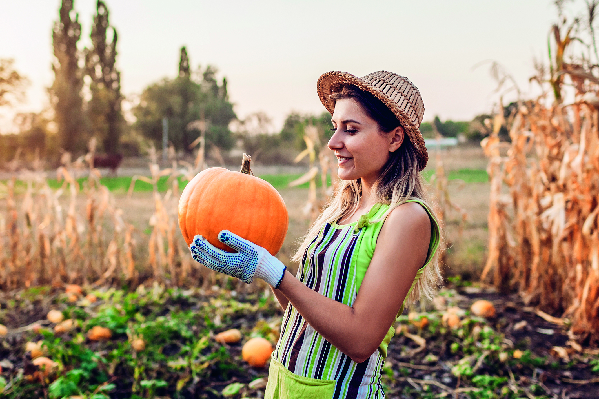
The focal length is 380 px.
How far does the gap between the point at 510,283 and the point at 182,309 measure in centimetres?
359

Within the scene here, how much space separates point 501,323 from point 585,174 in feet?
4.84

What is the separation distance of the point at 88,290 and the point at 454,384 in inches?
146

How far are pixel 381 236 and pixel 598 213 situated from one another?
106 inches

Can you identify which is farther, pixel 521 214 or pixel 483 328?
pixel 521 214

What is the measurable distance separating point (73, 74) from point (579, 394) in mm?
31931

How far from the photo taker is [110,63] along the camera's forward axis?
33219 mm

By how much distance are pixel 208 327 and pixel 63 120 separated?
26357mm

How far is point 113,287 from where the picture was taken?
170 inches

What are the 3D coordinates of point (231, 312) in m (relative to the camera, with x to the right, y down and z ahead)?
(-0.64, 1.07, 3.59)

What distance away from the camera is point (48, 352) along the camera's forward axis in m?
2.59

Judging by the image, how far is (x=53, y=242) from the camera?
4.40 m

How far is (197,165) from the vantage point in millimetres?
4277

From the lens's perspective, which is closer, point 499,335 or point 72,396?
point 72,396

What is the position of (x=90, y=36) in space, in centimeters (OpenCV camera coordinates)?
(-1817, -1423, 3322)

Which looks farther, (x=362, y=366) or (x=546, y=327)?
(x=546, y=327)

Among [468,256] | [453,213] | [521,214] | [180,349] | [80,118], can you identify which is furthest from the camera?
[80,118]

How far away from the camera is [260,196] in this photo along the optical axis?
1448 millimetres

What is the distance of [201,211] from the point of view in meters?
1.39

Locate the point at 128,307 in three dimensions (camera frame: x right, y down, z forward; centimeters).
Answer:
(-150, 95, 335)

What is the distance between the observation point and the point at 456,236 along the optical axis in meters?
6.97

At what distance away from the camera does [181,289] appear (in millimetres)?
4262

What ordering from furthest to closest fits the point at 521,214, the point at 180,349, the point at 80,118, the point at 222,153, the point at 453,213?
the point at 222,153
the point at 80,118
the point at 453,213
the point at 521,214
the point at 180,349
